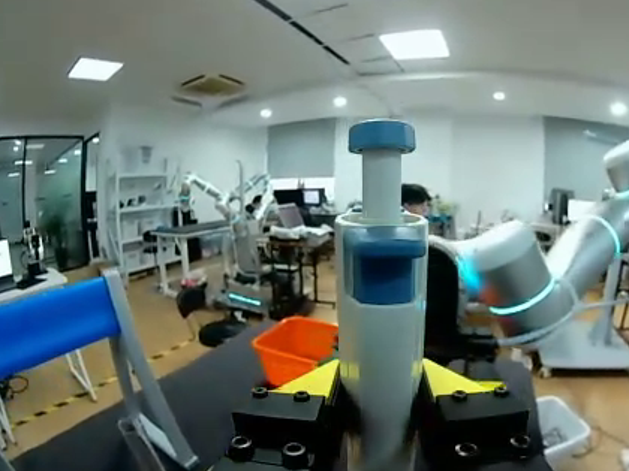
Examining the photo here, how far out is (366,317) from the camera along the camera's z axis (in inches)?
3.16

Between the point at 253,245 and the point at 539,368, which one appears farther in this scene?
the point at 253,245

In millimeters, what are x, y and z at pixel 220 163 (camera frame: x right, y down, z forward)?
(-1788, -1328, 5703)

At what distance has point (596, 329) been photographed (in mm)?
1519

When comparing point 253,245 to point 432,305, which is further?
point 253,245

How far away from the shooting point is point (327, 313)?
2.870m

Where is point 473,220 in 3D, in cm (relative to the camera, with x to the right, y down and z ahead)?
(254.5, -25.5, 466.0)

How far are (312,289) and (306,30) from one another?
8.733 ft

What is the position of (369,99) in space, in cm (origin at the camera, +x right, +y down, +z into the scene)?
(74.5, -203.7, 438.9)

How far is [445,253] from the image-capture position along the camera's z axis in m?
0.241

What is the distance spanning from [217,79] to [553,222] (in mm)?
5303

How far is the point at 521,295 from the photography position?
0.319 meters

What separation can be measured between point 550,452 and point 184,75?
4.534 meters

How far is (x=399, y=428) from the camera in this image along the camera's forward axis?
80 mm

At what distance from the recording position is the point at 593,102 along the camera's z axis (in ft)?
8.929

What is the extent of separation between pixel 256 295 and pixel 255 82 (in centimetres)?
284.4

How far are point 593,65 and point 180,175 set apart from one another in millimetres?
5817

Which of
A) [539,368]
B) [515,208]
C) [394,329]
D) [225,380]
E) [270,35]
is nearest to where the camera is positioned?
[394,329]

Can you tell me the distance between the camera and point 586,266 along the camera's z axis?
0.312m

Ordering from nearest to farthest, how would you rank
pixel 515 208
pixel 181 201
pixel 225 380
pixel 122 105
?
pixel 225 380 < pixel 181 201 < pixel 122 105 < pixel 515 208

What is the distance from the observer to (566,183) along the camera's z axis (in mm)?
3866

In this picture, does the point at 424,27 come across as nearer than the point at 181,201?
Yes

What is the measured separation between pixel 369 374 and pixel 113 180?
5.008m
